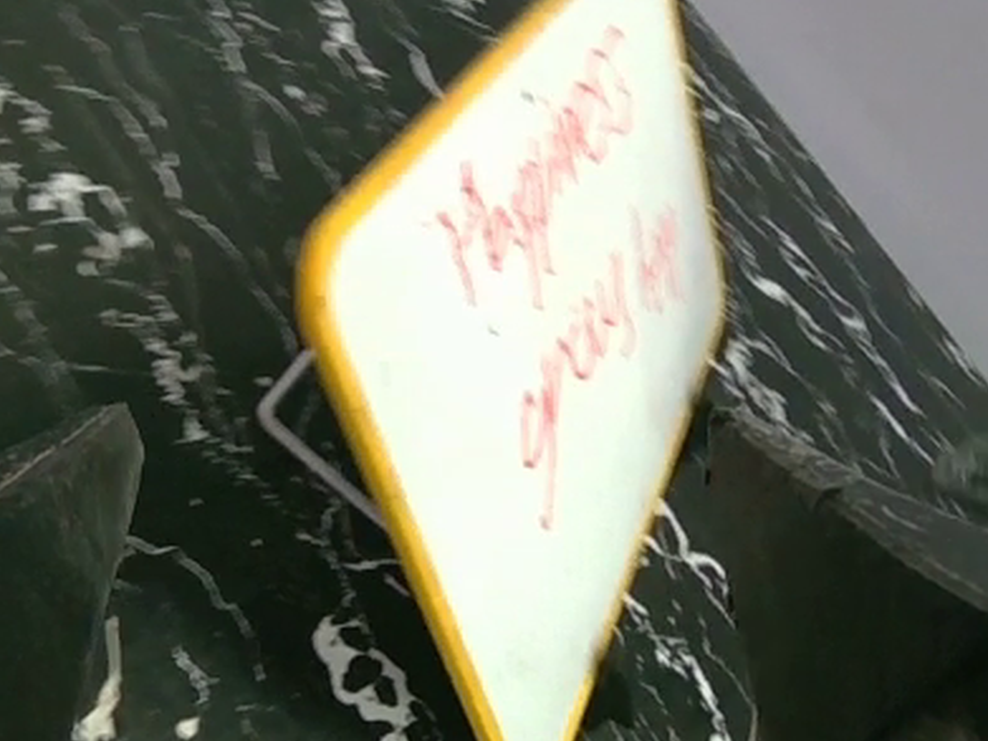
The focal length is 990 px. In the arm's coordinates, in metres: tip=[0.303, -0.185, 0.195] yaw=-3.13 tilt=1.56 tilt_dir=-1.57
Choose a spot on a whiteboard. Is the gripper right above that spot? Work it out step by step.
Whiteboard: at (514, 284)
Where the gripper would land: (80, 736)
Error right in the image ≈ 0.070 m
Error up in the image ≈ 0.110 m
Image right, in the arm's axes = (cos(yaw), sin(yaw)) = (cos(-3.13), sin(-3.13)) = (-1.000, -0.012)
Image up, in the arm's axes = (-sin(yaw), cos(yaw)) = (0.012, -1.000)
Move = error right × image right + error up × image up = 0.070 × (-1.000, -0.012) + 0.110 × (0.012, -1.000) = (-0.069, -0.111) m
Target = tip + move = (0.303, -0.185) + (-0.069, -0.111) = (0.234, -0.296) m
Distance to move = √((-0.069)² + (-0.111)²) = 0.131 m
Lined up (within 0.02 m)? 0.131 ≥ 0.02, so no
